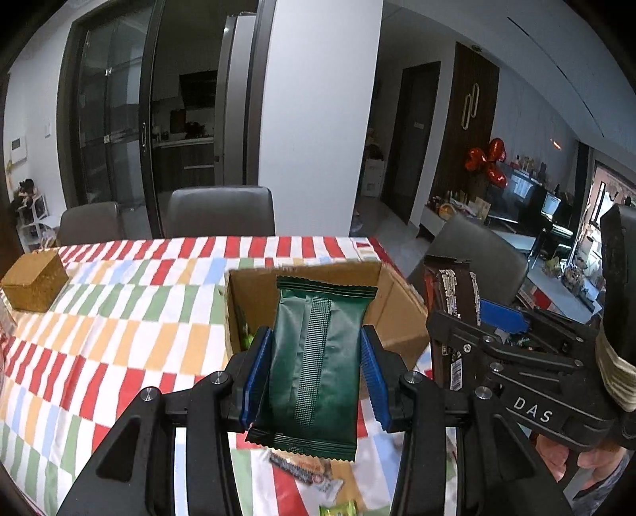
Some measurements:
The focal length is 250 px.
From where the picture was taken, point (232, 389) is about seven centimetres away.
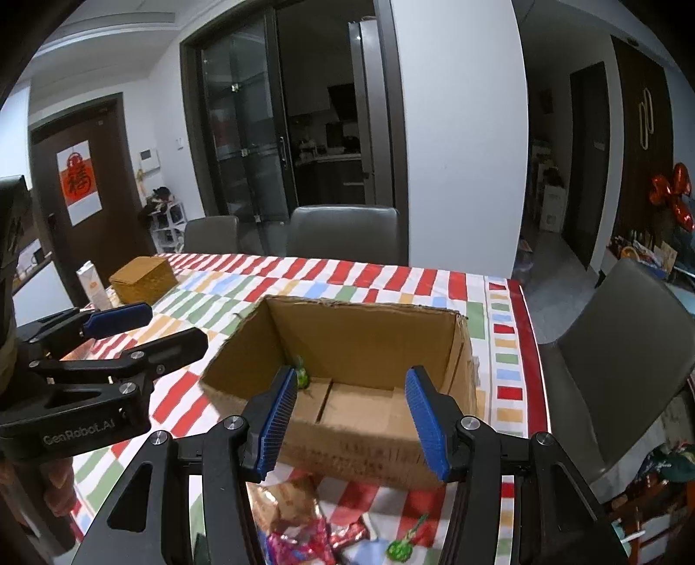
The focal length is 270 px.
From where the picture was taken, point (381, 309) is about twenty-eight centimetres away.
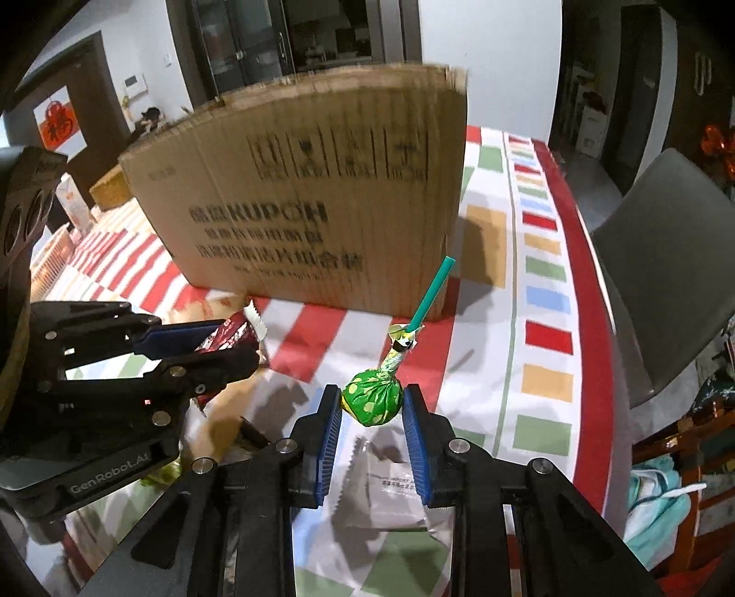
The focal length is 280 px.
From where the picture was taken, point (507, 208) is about twenty-seven centimetres away.
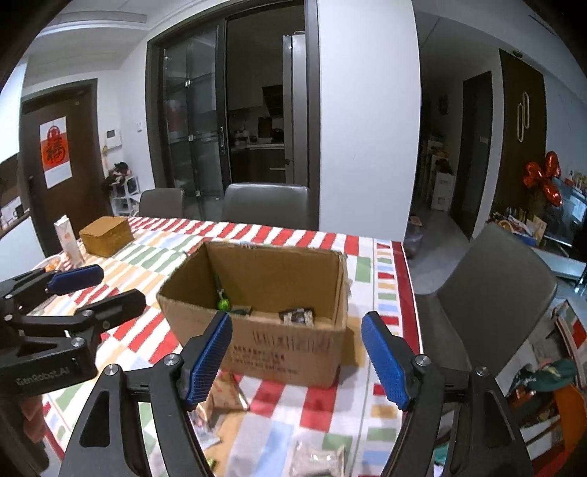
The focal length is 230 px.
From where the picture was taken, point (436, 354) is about fifty-five centimetres away.
